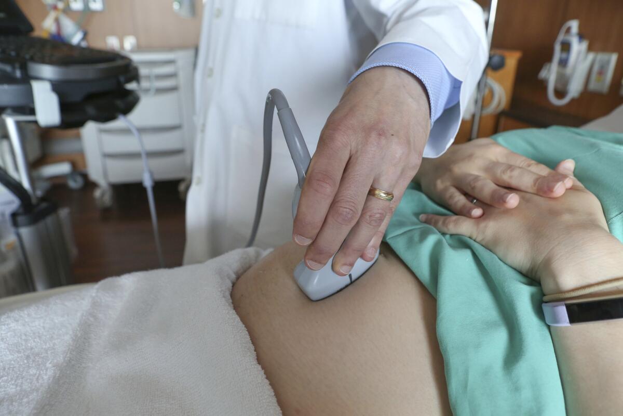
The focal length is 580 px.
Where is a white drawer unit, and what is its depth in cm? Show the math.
Pixel: (152, 126)
Opposite edges: (100, 207), (192, 49)
Size in the image = √((192 - 100)² + (207 - 49)²) = 183 px
Actual size ≈ 100.0 cm
Distance = focal length × actual size / size in the image = 580 × 100.0 / 183 = 316.9 cm
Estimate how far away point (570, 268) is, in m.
0.725
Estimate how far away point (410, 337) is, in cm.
76.5
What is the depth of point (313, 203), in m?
0.696
